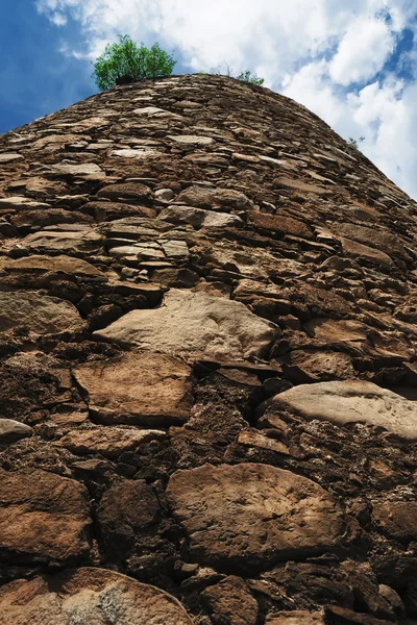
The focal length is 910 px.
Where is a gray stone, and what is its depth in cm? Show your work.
Pixel: (194, 328)
Edge pixels: (94, 332), (279, 332)
Size in pixels = 279 - 94 = 185 px
True size ≈ 45.0 cm
Distance = focal length × true size / size in pixels = 910 × 45.0 / 185 = 221.4 cm
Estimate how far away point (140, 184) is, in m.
2.90
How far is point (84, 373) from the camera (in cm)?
203.9
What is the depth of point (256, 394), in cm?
206.8
